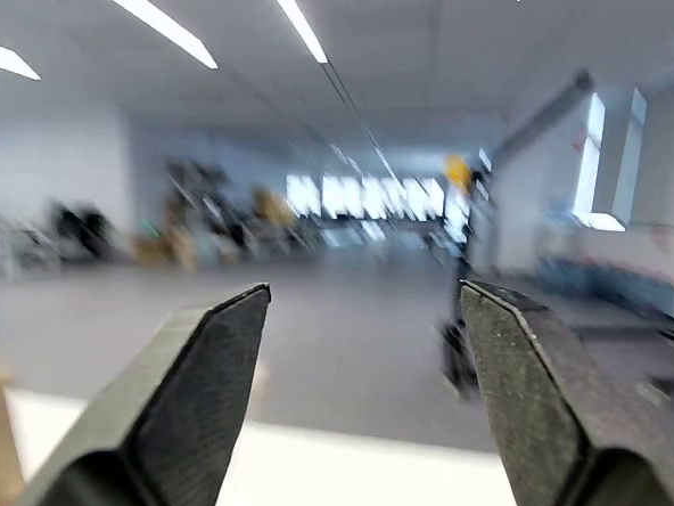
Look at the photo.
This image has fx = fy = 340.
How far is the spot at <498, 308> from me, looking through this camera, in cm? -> Its depth is about 7.7 cm.
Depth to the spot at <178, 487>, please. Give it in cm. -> Roughly 6.0 cm.
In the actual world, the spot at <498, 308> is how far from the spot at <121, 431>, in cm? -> Roughly 7.4 cm in a straight line.
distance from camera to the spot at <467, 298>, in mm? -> The spot at <467, 298> sits about 95 mm away.
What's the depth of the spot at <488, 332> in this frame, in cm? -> Approximately 8.1 cm.
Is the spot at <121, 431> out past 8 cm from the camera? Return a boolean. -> False
